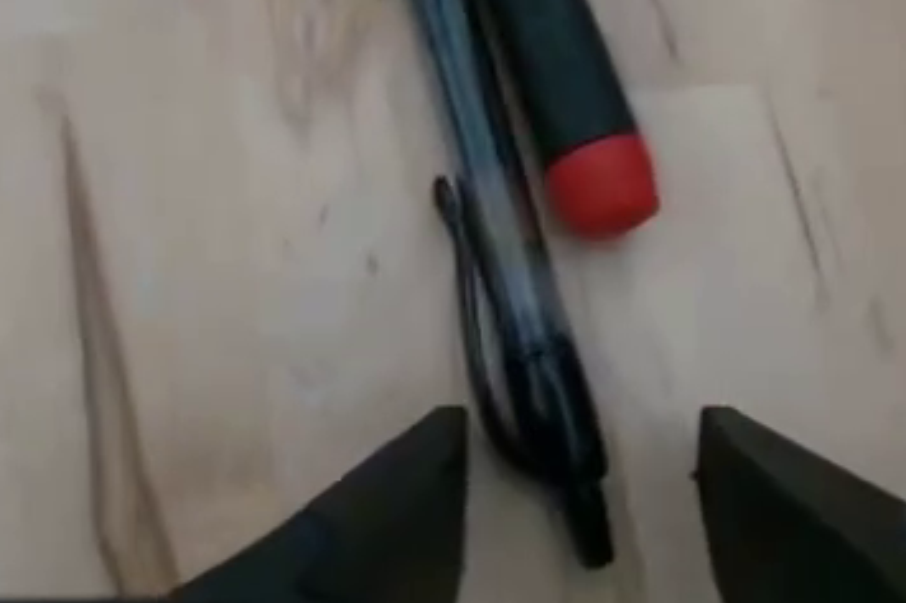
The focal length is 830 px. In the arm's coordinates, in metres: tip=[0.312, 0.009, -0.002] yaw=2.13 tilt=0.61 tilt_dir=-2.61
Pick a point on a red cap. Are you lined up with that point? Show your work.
Red cap: at (601, 181)
Where the gripper would land if lowered straight down: (587, 431)
Gap right in the image ≈ 0.002 m
Gap up in the image ≈ 0.031 m
Image right, in the arm's axes = (cos(yaw), sin(yaw)) = (cos(2.13), sin(2.13)) = (-0.531, 0.848)
Image up, in the arm's axes = (-sin(yaw), cos(yaw)) = (-0.848, -0.531)
Move = gap right · image right + gap up · image up = 0.002 · (-0.531, 0.848) + 0.031 · (-0.848, -0.531) = (-0.027, -0.015) m
Goal = tip + move = (0.312, 0.009) + (-0.027, -0.015) = (0.285, -0.006) m
Length of the move = √((-0.027)² + (-0.015)²) = 0.031 m
Lined up (within 0.02 m)? 0.031 ≥ 0.02, so no
